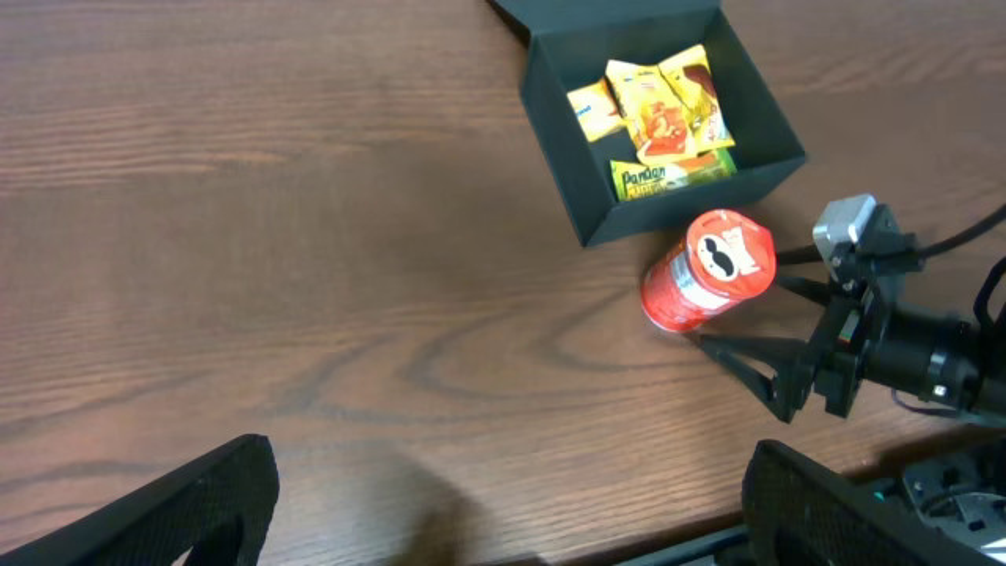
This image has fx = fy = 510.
Hey, quick question: would the yellow-and-red snack packet seen at (654, 112) be narrow enough for the gripper if the fingers open to 4 cm?
A) No B) Yes
A)
Would the red can seen at (714, 272) turn out too wide for fingers spreading to 3 cm?
A) Yes B) No
A)
For reaching the yellow Apollo packet seen at (686, 73), does the red can seen at (714, 272) go up or down in the picture?
A) up B) down
A)
